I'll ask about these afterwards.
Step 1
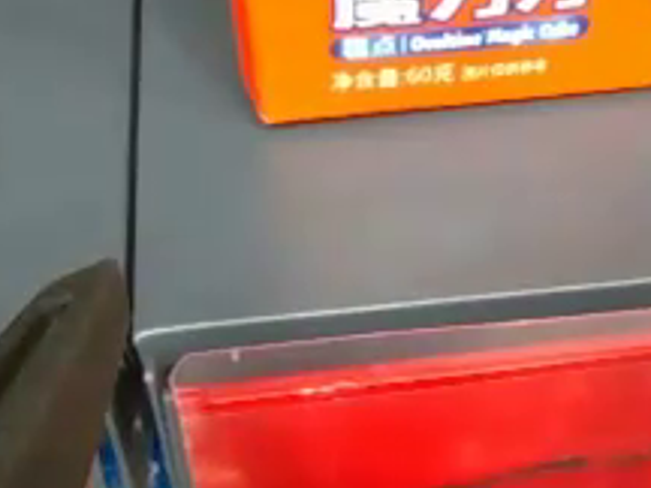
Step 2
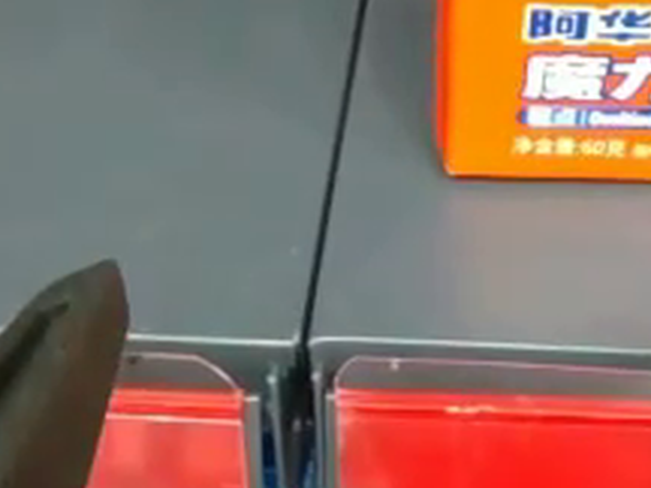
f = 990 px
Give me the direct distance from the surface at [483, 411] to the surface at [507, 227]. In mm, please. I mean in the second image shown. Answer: 49
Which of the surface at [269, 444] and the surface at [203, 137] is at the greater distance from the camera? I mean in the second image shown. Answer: surface at [203, 137]
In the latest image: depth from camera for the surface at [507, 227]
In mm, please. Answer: 220
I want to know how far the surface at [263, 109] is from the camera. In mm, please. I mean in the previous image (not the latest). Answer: 207
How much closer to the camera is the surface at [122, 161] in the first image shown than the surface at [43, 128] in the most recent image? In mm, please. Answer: 46
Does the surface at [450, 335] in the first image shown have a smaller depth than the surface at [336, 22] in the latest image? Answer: yep
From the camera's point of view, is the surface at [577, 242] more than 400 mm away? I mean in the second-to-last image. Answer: nope
